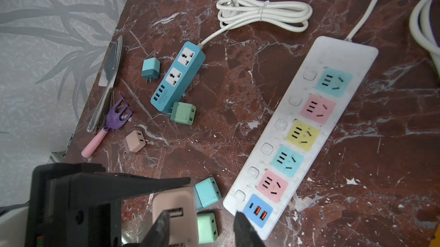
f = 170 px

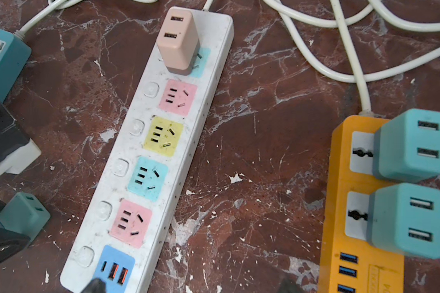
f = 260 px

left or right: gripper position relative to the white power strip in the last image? right
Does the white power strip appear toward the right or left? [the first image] right
